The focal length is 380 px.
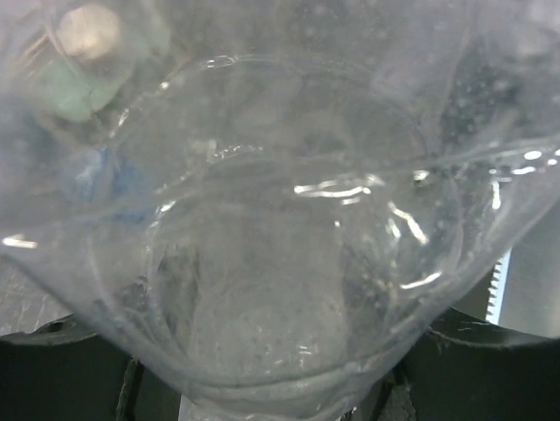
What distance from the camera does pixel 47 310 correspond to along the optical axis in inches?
18.01

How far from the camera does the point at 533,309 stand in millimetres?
452

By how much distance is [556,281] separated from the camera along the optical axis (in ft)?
1.53

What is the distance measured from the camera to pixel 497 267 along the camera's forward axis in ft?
1.55

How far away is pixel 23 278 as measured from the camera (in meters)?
0.47

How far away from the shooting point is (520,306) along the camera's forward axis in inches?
17.86

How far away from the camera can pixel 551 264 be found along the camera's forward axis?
1.559ft

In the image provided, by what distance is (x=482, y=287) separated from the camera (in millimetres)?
461
